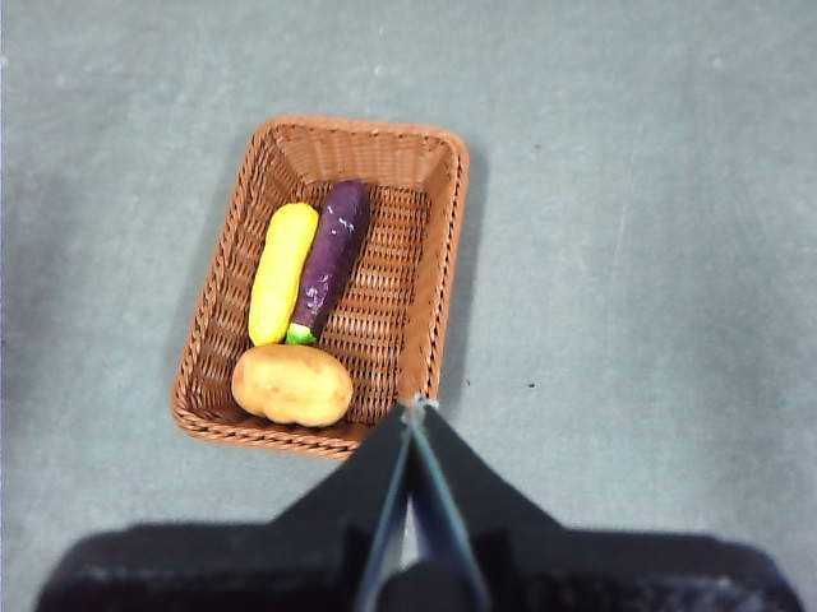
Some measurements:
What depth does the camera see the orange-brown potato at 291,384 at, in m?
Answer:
Roughly 0.422 metres.
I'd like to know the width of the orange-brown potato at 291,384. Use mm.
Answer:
Roughly 59 millimetres.
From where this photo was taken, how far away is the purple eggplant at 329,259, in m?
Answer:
Roughly 0.481 metres.
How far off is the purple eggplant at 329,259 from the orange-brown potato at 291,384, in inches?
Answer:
Roughly 4.5 inches.
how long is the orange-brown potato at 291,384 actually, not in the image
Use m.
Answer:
Roughly 0.092 metres.
